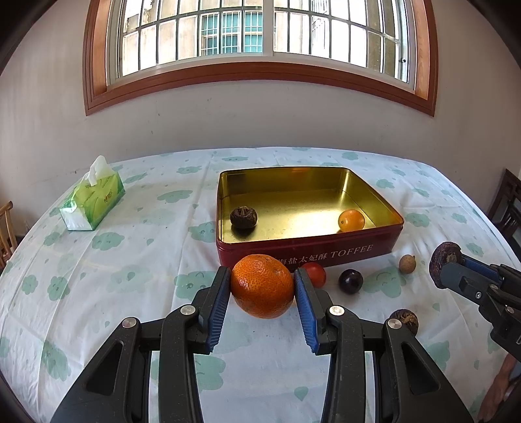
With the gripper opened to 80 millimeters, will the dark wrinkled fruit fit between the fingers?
Yes.

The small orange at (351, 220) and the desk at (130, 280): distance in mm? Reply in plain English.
The real-world distance between the small orange and the desk is approximately 299 millimeters.

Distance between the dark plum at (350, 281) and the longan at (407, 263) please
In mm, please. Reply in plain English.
The real-world distance between the dark plum and the longan is approximately 94 millimeters.

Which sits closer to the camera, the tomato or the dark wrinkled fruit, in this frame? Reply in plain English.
Of the dark wrinkled fruit and the tomato, the one nearer the lens is the tomato.

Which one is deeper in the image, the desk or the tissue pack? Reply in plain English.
Looking at the tissue pack and the desk, the one further back is the tissue pack.

